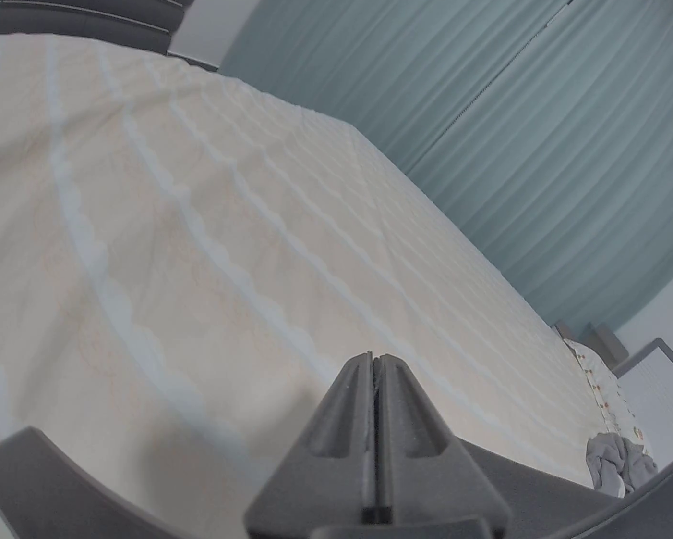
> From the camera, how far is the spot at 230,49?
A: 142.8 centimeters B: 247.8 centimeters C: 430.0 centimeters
A
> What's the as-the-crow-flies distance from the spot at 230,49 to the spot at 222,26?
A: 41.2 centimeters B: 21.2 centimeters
B
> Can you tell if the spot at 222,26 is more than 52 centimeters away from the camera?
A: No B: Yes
B
